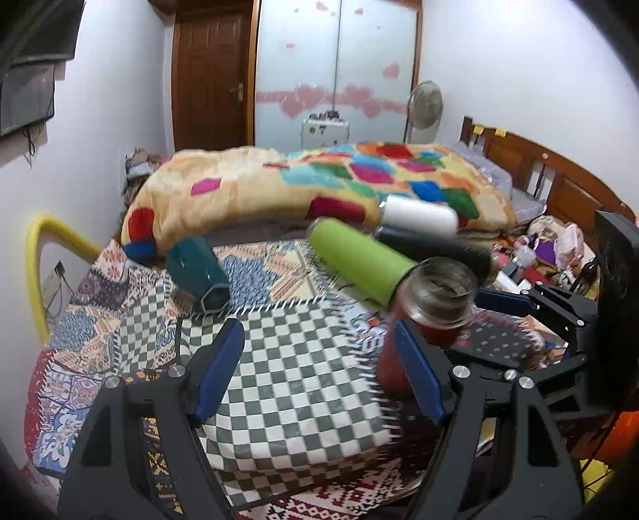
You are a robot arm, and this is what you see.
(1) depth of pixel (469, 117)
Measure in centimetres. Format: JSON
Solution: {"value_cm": 134.7}
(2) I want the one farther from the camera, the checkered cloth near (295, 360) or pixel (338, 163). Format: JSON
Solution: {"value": "pixel (338, 163)"}
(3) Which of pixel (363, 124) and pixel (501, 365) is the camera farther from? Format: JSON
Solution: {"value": "pixel (363, 124)"}
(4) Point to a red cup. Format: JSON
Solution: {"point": [423, 315]}
